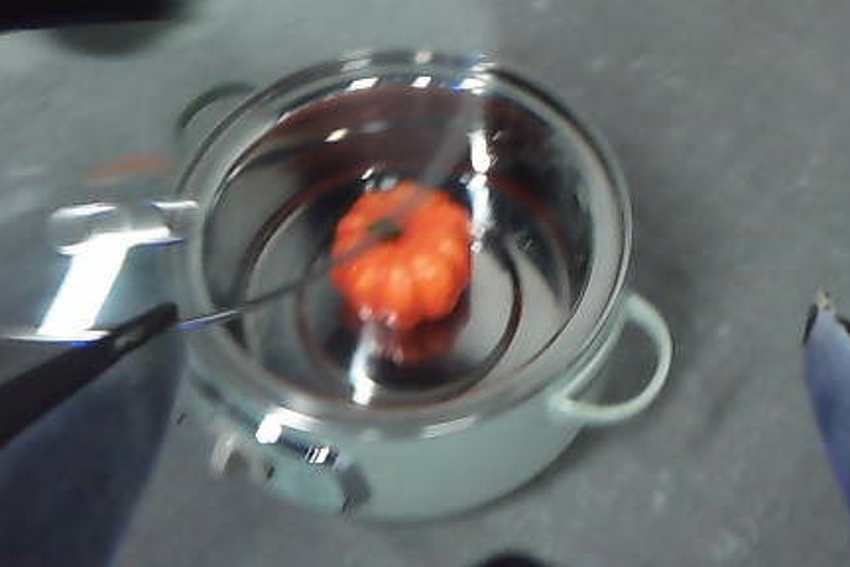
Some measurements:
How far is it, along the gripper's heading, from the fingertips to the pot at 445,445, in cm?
around 20.9 centimeters
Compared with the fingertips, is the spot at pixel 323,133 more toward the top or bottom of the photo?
top
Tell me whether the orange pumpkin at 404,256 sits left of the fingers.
yes
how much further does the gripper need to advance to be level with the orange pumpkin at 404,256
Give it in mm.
around 299 millimeters
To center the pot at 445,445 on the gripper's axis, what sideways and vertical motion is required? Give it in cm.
2.3 centimeters left and 19.2 centimeters down
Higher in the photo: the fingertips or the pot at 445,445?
the fingertips
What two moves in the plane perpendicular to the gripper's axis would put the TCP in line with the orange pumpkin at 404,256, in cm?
4.8 centimeters left and 14.5 centimeters down
